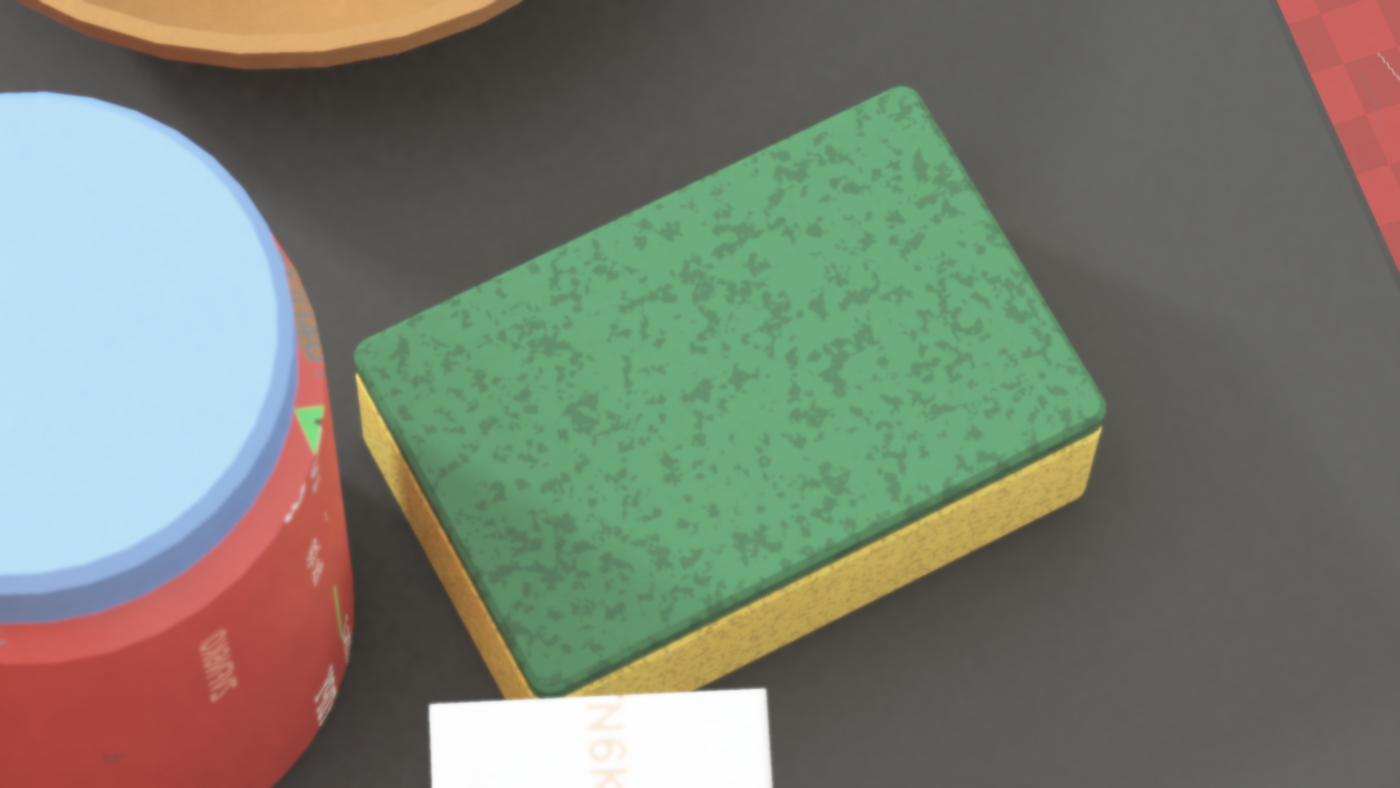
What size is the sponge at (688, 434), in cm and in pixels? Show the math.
Actual size ≈ 9.9 cm
Edges: (432, 563), (1023, 267)
Size in pixels = √((1023 - 432)² + (563 - 267)²) = 661 px
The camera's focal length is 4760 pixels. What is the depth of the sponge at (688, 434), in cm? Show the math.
Distance from the camera = focal length · actual size / size in pixels = 4760 · 9.9 / 661 = 71.3 cm
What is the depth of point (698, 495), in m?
0.695
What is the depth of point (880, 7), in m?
0.764
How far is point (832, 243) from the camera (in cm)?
71.1
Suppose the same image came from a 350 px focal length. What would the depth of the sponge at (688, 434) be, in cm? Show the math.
Distance from the camera = focal length · actual size / size in pixels = 350 · 9.9 / 661 = 5.2 cm
